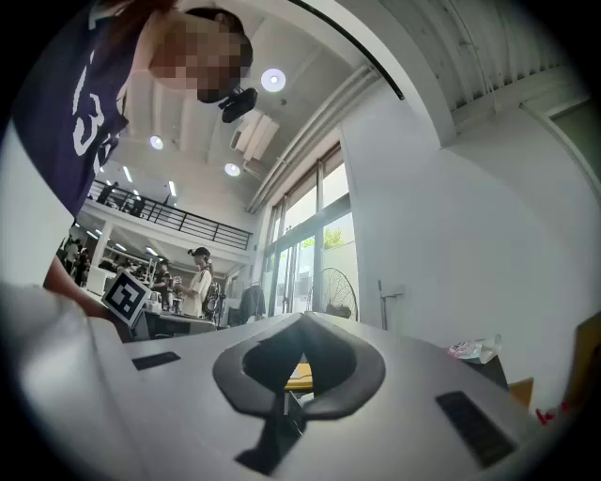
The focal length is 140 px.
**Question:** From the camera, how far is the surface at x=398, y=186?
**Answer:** Around 1.30 m.

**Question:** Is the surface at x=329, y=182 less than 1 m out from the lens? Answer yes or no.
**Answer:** No.

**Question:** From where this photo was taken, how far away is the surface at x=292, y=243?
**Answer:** Around 3.48 m.

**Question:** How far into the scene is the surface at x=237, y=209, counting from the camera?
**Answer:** Around 5.42 m.

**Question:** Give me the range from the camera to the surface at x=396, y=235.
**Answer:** Around 1.20 m.

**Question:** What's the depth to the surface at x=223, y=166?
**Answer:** Around 4.78 m.

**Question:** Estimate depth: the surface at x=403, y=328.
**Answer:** Around 0.90 m.

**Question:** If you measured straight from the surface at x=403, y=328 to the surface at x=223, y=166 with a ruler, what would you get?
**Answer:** Around 6.62 m.

